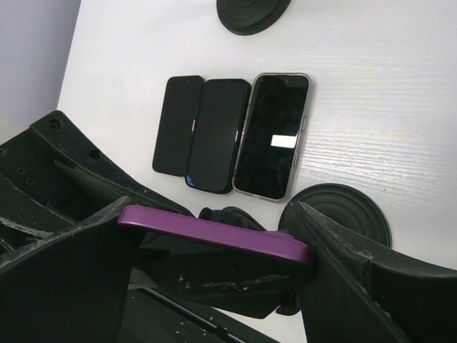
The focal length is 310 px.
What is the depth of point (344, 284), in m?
0.085
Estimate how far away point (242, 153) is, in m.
0.388
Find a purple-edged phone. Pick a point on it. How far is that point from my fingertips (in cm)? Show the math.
Where the fingertips would meet: pixel (213, 208), depth ≈ 14.9 cm
Purple-edged phone: pixel (235, 268), depth ≈ 10.9 cm
Ahead = object depth − fingertip depth = 10.9 − 14.9 = -4.0 cm
Right of the fingertips ≈ 0.8 cm
Down from the fingertips ≈ 1.7 cm
Total distance = √(ahead² + right² + down²) = √((-4.0)² + 0.8² + 1.7²) = 4.4 cm
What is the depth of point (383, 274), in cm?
6.6
